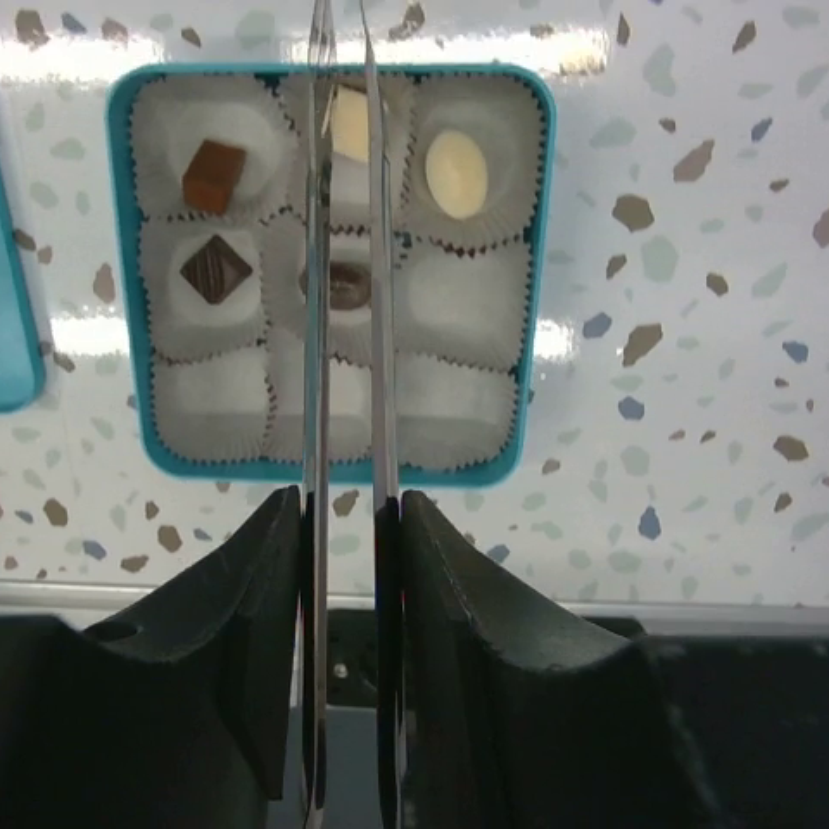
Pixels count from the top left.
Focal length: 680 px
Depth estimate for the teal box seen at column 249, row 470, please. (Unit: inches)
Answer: 13.7
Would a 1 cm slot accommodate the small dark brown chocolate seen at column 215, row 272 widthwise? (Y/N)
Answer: N
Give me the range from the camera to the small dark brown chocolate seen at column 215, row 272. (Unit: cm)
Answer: 33.7
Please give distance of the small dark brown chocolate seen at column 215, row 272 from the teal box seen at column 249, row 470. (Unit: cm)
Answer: 10.1
